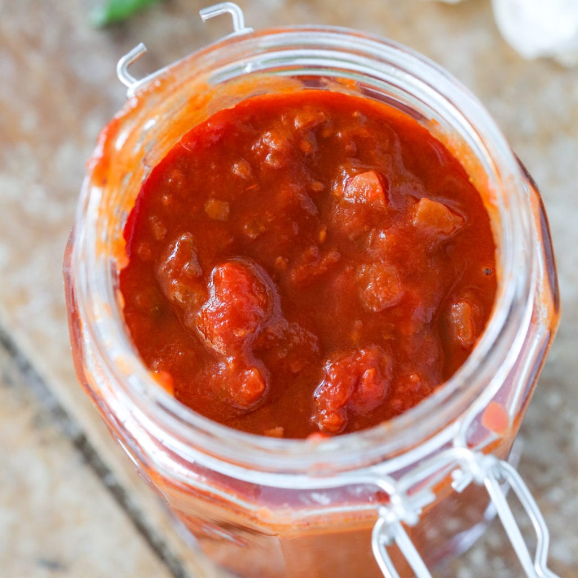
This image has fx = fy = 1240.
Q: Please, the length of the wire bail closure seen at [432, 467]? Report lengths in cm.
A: 13.3 cm
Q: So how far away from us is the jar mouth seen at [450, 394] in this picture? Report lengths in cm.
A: 24.3 cm
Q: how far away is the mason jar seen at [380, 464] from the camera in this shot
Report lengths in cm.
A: 24.9 cm
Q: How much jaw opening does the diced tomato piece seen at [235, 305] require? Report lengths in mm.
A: 13 mm
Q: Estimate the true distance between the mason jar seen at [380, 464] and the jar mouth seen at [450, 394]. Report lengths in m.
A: 0.021 m
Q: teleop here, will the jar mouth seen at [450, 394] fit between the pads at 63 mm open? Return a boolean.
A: false
